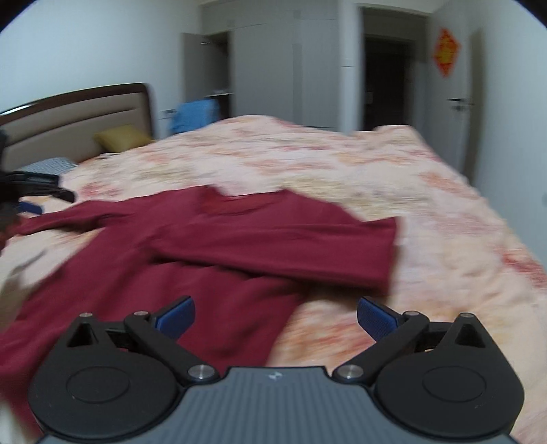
- Tell me how far it is between point x=335, y=144 and the dark doorway at x=386, y=79.
- 3.653 metres.
- Tell me how far it is between point x=377, y=163 and the pink floral cover at x=393, y=178.
- 0.132 metres.
- Tell me how far it is between point x=70, y=178 and point x=150, y=253.
- 0.829 metres.
- Tell me how far it is between point x=399, y=78 and point x=195, y=134.
- 3.807 metres.
- Give me the range from the camera to the pink floral cover at x=393, y=178.
- 0.582 metres.
